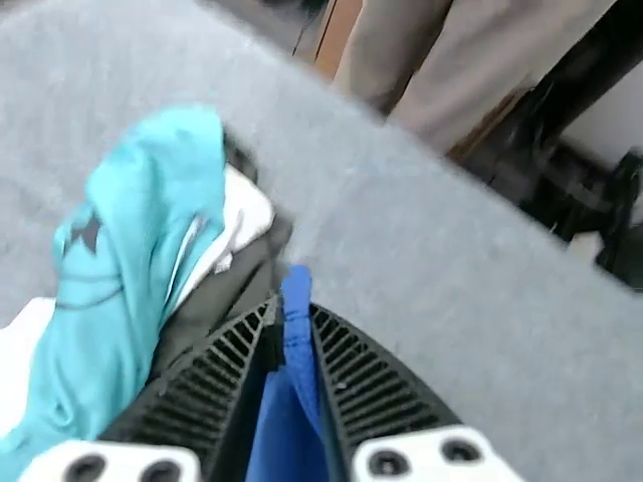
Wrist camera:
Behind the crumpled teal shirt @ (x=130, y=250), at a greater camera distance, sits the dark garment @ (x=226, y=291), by 5 cm.
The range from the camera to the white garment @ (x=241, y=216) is 37 cm.
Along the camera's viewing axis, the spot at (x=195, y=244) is 34 cm out.
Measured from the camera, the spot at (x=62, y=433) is 24 cm away.
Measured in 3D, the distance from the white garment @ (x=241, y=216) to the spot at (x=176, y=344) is 11 cm.
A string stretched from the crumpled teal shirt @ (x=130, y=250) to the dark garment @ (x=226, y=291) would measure 8 cm.
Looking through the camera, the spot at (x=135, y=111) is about 44 cm away.
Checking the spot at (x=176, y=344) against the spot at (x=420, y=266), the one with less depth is the spot at (x=176, y=344).
